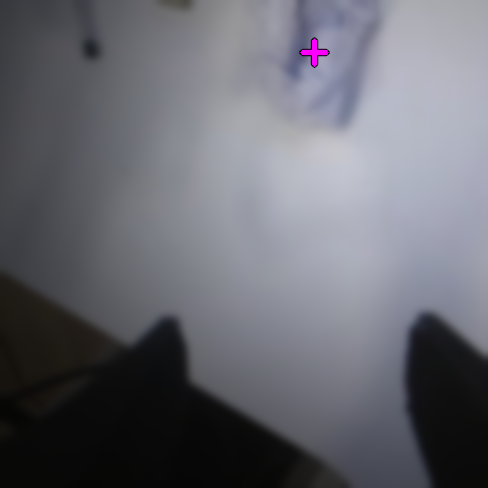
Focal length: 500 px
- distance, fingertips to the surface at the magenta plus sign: 0.181 m
